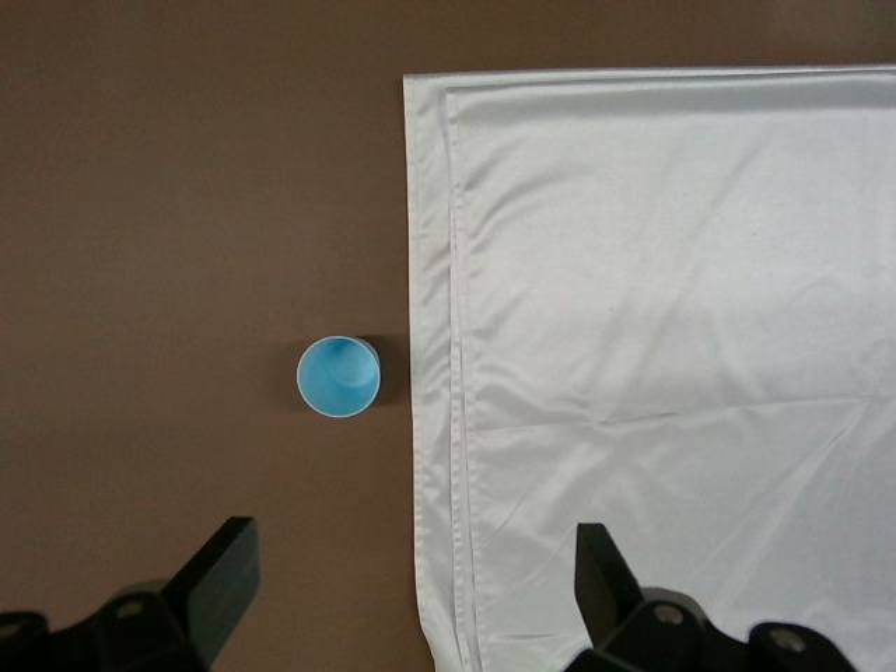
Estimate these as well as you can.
Q: to reach the cup @ column 338, row 375 do the jaws go right? (yes/no)
A: no
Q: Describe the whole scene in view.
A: A light blue cup sits on a plain brown surface, seen from above. To its right lies a large folded white cloth that runs off the edge of the photo. Two black gripper fingers reach in from the bottom edge.
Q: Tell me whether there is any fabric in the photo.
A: Yes, there is.
Q: Along the line the hand is pointing, how far ahead of the fingertips does the cup @ column 338, row 375 lie in metres?
A: about 0.419 m
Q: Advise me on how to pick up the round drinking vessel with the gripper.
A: Close the fingers gently around its outer sides, or pinch its rim with one finger inside, so that it isn't crushed or tipped over.
